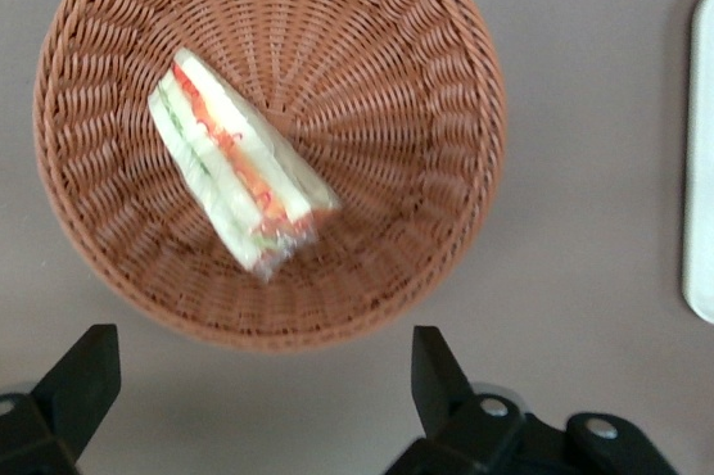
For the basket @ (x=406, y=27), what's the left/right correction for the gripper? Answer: Estimate: 78 mm right.
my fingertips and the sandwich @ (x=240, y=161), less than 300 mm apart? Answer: Yes
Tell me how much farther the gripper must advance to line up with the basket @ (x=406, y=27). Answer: Around 183 mm forward.
